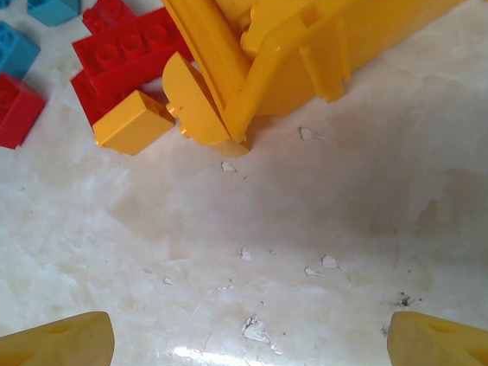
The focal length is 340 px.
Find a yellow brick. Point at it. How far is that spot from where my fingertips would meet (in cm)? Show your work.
Where the fingertips would meet: pixel (251, 328), depth ~ 9.3 cm
Yellow brick: pixel (134, 120), depth ~ 20.1 cm
Forward = object depth - fingertip depth = 20.1 - 9.3 = 10.8 cm
Right of the fingertips ~ -6.8 cm
Down from the fingertips ~ -8.2 cm
Straight-line distance = sqrt(forward**2 + right**2 + down**2) = sqrt(10.8**2 + (-6.8)**2 + (-8.2)**2) = 15.2 cm
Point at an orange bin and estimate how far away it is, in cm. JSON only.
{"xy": [334, 32], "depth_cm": 12.5}
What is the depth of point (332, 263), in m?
0.182
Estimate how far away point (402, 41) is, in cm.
18.1
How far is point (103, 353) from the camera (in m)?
0.088
